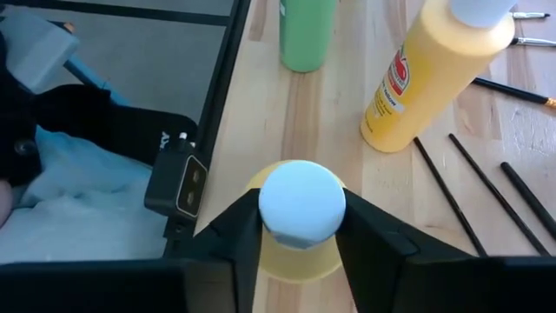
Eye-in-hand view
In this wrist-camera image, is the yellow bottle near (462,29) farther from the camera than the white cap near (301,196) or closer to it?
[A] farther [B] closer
A
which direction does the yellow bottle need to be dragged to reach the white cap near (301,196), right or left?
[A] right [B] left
B
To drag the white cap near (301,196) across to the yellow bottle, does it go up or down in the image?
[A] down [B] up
B
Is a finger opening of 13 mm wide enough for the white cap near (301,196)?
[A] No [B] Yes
A
